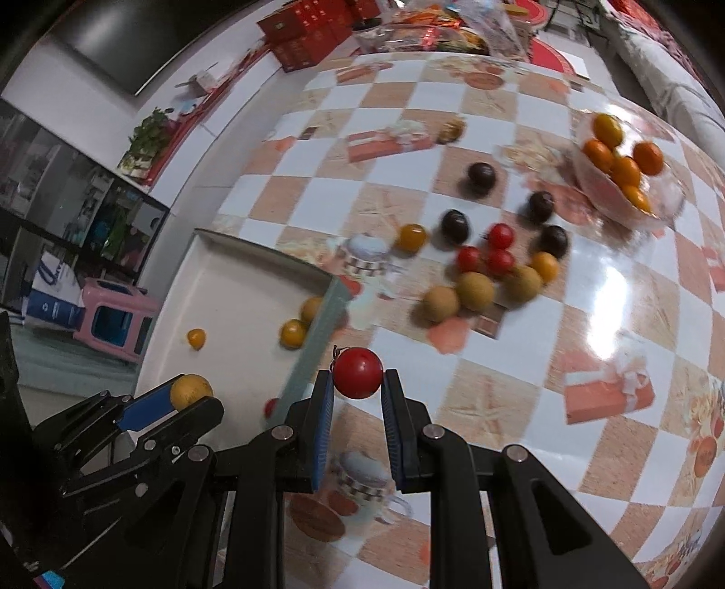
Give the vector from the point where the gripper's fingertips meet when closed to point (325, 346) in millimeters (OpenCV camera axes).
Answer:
(-26, -8, 88)

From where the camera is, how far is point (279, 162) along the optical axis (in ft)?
1.02

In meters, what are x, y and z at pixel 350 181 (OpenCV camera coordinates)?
(-0.006, -0.129, 0.261)

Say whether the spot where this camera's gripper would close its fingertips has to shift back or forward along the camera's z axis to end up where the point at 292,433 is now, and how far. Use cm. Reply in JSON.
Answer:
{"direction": "back", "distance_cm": 5.1}

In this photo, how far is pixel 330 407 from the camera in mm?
106

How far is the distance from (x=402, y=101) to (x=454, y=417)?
1.137ft

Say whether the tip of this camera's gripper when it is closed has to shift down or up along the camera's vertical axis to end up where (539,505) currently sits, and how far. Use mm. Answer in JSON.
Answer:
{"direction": "down", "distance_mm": 17}

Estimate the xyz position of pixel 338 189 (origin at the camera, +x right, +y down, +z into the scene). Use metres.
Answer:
(-0.018, -0.122, 0.263)

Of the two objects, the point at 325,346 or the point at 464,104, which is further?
the point at 464,104

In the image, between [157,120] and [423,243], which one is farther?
[157,120]

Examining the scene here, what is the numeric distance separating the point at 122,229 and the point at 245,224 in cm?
155.4

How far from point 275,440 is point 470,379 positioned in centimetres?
14.6

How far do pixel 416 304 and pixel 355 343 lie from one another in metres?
0.06

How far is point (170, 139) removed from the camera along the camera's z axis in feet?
4.02

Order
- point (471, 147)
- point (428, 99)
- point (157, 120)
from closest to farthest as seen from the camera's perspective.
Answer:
point (471, 147)
point (428, 99)
point (157, 120)

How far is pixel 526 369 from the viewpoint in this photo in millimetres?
165

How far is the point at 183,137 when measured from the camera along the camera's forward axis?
1.21 m

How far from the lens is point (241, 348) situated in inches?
9.73

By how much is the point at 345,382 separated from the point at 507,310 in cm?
13.4

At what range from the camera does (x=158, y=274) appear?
131.8 centimetres

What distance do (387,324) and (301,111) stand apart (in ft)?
1.14

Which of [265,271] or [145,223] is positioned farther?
[145,223]

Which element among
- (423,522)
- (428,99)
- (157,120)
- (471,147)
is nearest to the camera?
(423,522)

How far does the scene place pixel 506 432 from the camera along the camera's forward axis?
15.8cm

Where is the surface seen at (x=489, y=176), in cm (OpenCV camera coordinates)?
(10.9, -11.0, 19.1)

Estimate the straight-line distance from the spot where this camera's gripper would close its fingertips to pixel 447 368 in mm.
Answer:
85

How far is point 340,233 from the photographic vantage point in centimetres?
24.7
